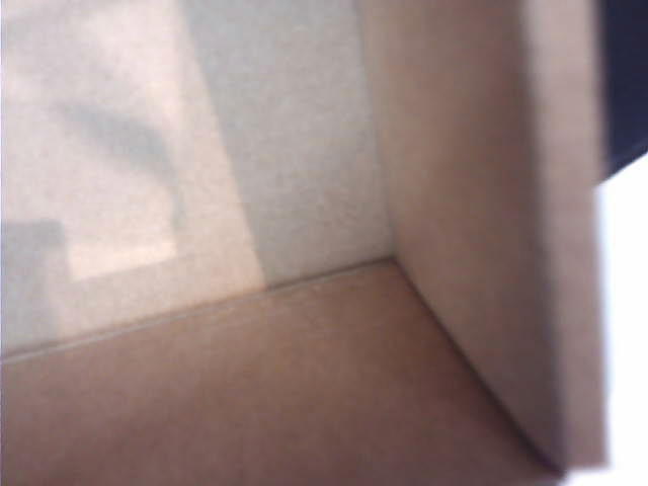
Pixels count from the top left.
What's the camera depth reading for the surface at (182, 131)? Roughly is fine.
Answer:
9 centimetres.
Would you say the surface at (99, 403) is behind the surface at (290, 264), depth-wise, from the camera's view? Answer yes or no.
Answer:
No.
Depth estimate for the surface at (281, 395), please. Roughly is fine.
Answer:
7 centimetres.
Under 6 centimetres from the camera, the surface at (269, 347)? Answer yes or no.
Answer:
No.
